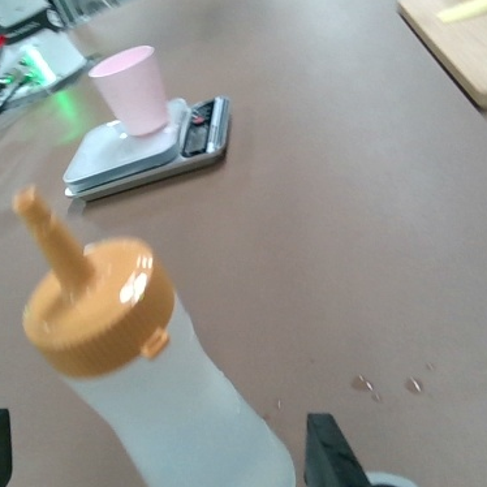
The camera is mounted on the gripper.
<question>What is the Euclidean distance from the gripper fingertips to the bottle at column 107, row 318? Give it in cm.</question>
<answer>Looks like 3.9 centimeters.</answer>
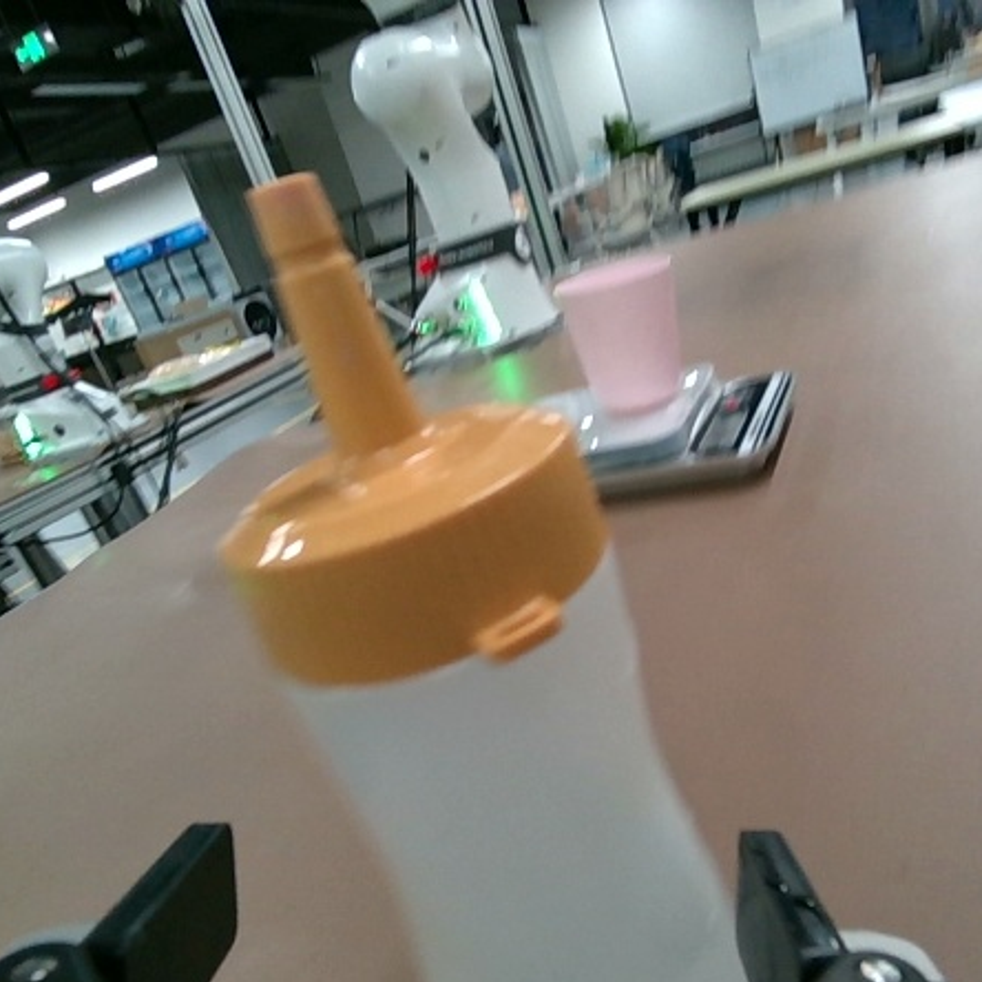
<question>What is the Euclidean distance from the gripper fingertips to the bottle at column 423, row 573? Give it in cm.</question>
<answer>Looks like 8.4 centimeters.</answer>
